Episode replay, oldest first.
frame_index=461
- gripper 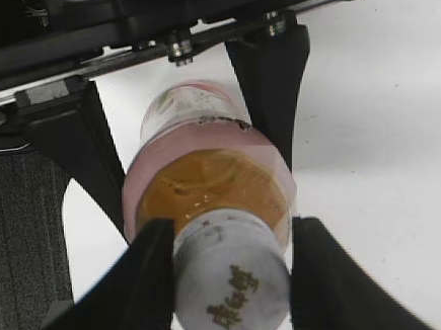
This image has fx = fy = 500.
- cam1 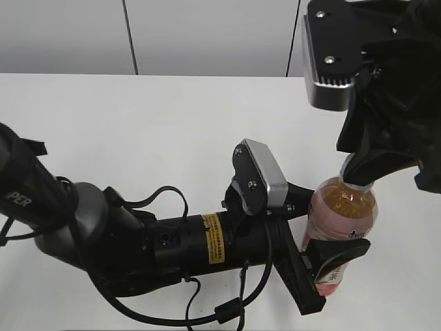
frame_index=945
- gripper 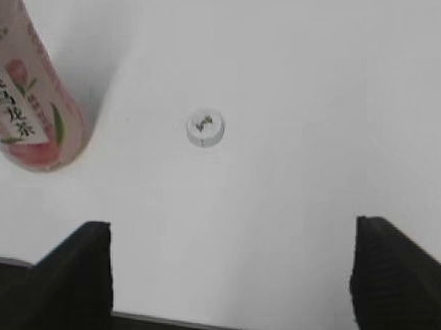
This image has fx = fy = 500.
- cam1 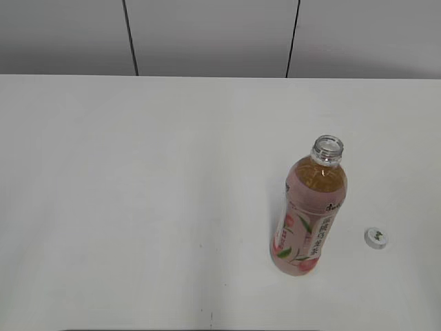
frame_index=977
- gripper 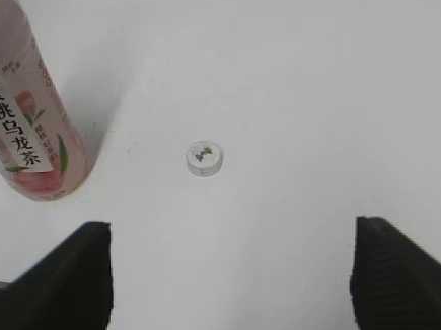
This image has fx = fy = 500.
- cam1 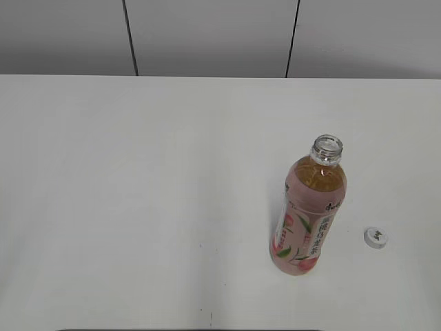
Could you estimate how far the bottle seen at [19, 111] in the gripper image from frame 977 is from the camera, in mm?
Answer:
~314 mm
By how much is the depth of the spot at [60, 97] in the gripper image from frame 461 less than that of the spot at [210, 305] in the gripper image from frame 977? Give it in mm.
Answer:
174 mm
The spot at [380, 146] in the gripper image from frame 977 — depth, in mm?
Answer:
~422 mm
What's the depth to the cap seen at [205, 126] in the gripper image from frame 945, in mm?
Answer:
~395 mm
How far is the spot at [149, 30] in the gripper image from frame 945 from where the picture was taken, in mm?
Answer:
~465 mm
